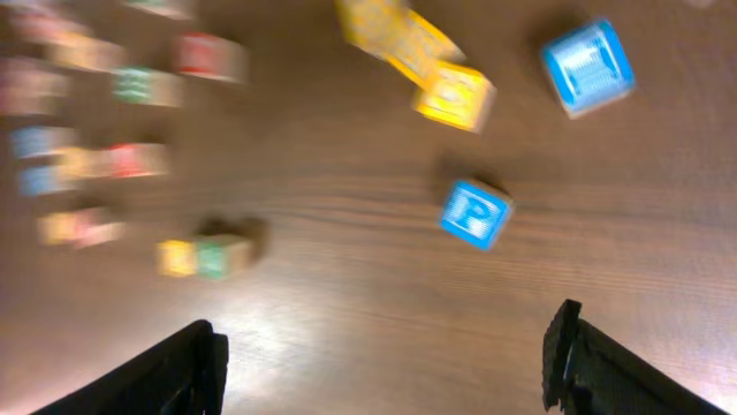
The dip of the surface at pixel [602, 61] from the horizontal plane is 5°.
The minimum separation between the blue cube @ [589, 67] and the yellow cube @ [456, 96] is 2.9 centimeters.
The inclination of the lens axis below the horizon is 63°.
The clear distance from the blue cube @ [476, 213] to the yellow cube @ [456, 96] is 2.9 centimeters.
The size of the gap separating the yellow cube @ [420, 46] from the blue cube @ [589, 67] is 4.2 centimeters.
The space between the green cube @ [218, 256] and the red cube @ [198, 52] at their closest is 13.7 centimeters.
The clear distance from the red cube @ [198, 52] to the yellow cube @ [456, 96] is 17.2 centimeters.
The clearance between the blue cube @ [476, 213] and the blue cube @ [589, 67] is 5.3 centimeters.
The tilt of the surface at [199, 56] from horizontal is 1°.
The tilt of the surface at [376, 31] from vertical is 88°.
